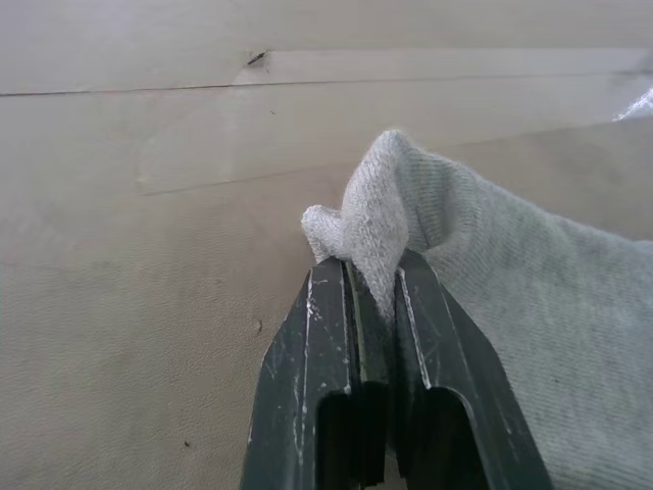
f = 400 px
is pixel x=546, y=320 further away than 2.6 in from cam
Yes
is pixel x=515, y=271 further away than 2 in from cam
Yes
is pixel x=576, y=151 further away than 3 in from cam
Yes
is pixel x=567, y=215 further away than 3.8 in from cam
Yes
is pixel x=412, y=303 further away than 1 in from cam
Yes
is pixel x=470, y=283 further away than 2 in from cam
Yes
